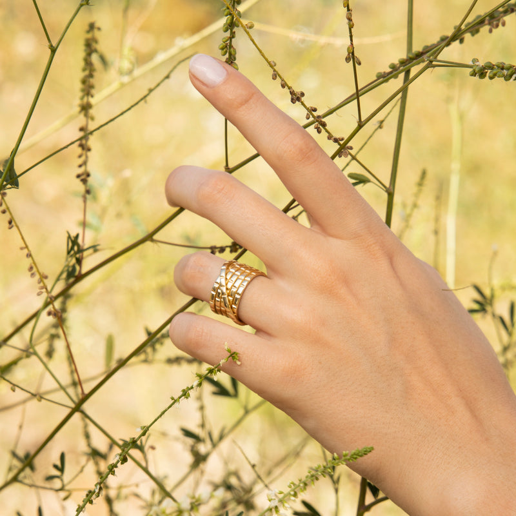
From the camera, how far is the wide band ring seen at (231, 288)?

The depth is 26.8 centimeters.

